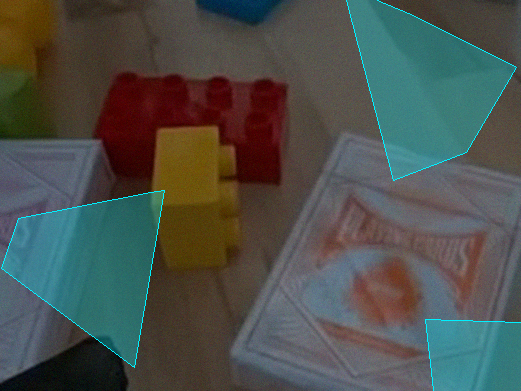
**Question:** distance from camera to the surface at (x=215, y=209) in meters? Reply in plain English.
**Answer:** The distance between the lens and the surface at (x=215, y=209) is 0.204 m.

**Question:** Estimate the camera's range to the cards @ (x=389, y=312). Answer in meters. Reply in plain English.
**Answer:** The depth at the cards @ (x=389, y=312) is 0.188 m.

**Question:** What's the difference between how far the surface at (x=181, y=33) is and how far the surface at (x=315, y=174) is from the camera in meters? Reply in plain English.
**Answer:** The depth of the surface at (x=181, y=33) exceeds that of the surface at (x=315, y=174) by 0.059 m.

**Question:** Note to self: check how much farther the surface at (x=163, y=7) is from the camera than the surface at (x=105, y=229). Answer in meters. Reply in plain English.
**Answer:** The depth of the surface at (x=163, y=7) minus the depth of the surface at (x=105, y=229) comes out to 0.084 m.

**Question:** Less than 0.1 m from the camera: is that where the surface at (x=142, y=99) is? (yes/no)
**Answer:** No

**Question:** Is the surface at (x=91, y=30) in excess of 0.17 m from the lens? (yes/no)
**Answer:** Yes

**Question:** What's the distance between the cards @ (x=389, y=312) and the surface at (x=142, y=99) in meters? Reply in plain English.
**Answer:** The direct distance between the cards @ (x=389, y=312) and the surface at (x=142, y=99) works out to 0.119 m.

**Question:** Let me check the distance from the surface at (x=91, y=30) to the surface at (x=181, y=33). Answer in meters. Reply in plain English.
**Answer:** The surface at (x=181, y=33) lies at a distance from the surface at (x=91, y=30) of about 0.039 m.

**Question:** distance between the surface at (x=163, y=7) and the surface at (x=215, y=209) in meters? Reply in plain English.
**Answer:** A straight line from the surface at (x=163, y=7) to the surface at (x=215, y=209) would be 0.149 m long.

